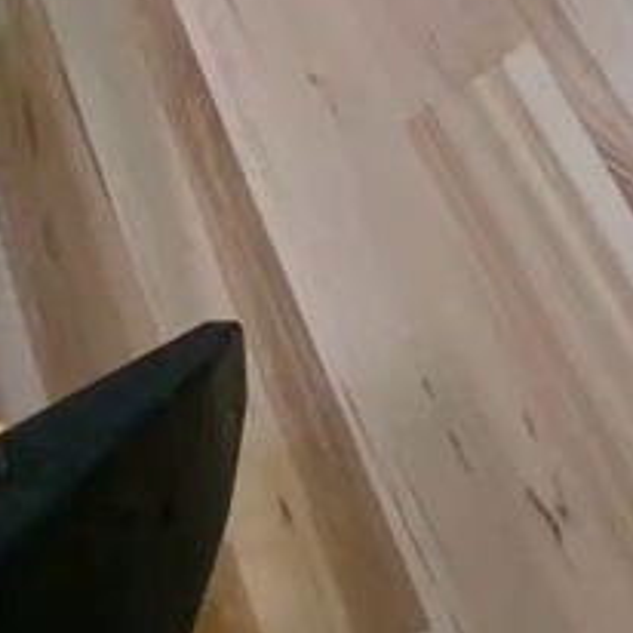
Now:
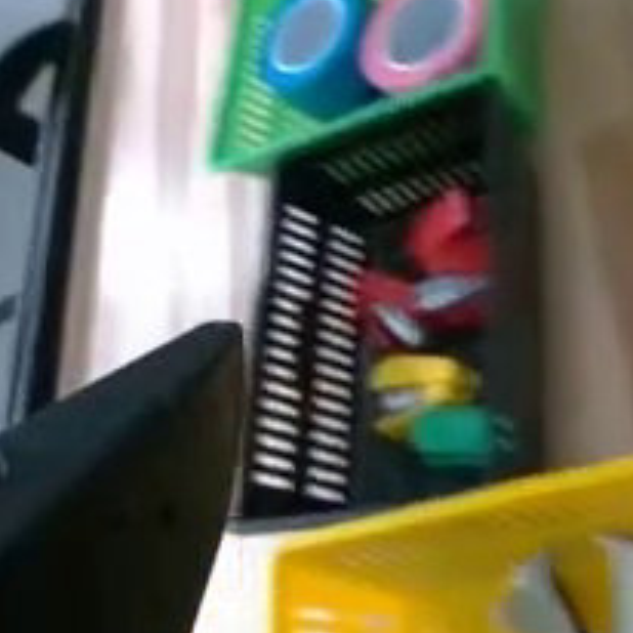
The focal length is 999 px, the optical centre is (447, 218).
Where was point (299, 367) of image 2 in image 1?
out of view
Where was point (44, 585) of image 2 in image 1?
on the gripper
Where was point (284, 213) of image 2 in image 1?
out of view
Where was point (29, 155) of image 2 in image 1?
out of view
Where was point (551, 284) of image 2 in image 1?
out of view
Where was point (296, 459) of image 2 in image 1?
out of view
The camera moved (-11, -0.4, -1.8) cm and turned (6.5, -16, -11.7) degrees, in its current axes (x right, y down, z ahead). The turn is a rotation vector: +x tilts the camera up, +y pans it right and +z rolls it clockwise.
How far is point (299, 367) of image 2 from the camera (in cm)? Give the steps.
Same point in image 1: out of view, so can't triangulate
Depth: about 38.7 cm
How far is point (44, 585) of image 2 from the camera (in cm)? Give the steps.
Same point in image 1: it moves with the camera, so can't triangulate
Depth: about 6.6 cm
